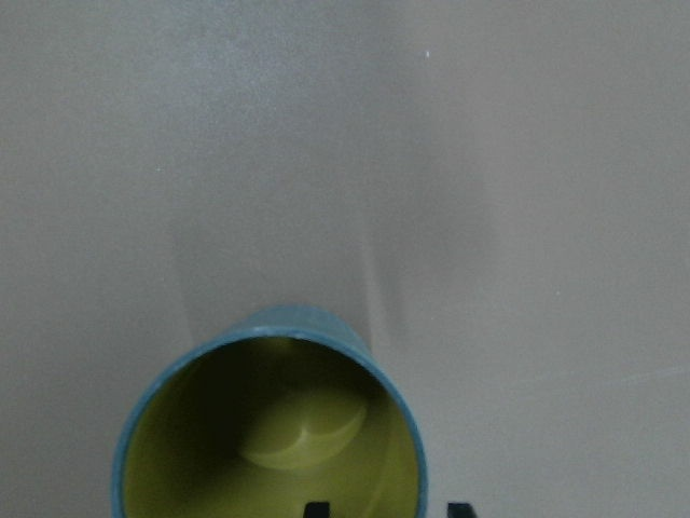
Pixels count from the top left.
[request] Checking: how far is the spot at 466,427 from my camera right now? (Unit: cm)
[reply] 23.0 centimetres
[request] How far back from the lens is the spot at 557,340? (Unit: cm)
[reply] 23.3 centimetres
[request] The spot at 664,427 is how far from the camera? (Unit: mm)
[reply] 237 millimetres
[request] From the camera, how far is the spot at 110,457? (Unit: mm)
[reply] 219 millimetres
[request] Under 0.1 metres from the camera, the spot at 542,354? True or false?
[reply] false
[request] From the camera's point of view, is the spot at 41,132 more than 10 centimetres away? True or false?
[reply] true
